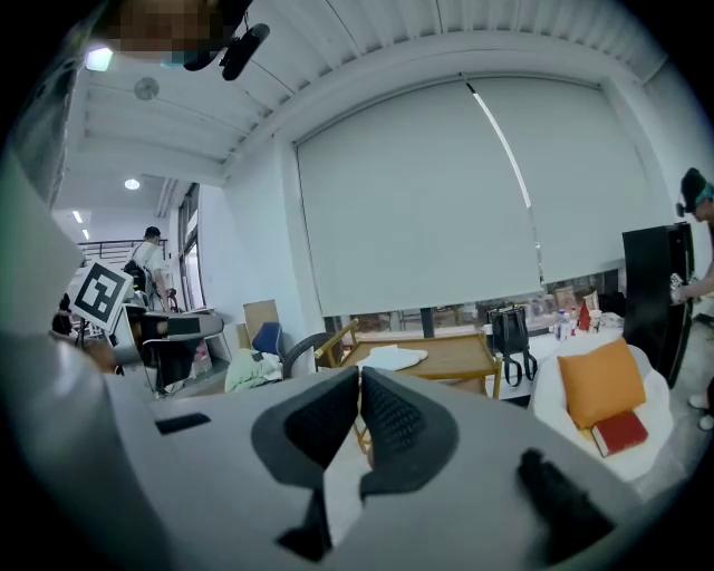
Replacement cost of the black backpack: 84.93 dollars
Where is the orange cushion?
The orange cushion is on the white chair.
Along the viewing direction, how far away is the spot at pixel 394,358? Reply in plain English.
0.71 metres or so.
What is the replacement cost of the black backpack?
84.93 dollars
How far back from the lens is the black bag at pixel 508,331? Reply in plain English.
Roughly 0.83 metres from the viewpoint.
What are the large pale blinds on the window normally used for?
Blocking out sunlight
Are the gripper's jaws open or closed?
Closed, or very nearly
